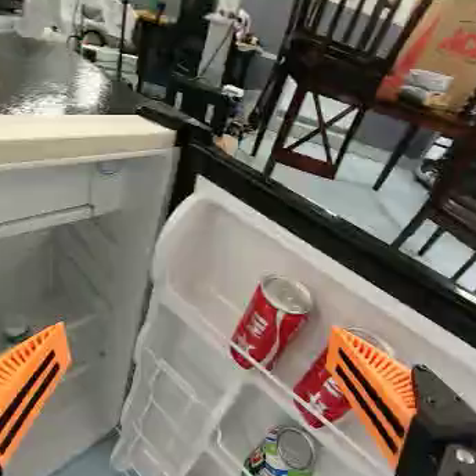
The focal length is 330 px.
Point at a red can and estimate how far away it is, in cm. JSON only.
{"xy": [278, 309], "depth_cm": 30.5}
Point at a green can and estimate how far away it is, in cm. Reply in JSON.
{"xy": [281, 461], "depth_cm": 38.2}
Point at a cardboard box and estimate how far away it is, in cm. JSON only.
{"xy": [469, 25], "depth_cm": 178.7}
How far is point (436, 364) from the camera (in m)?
0.284
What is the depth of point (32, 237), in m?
0.713
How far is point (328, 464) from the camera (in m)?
0.394
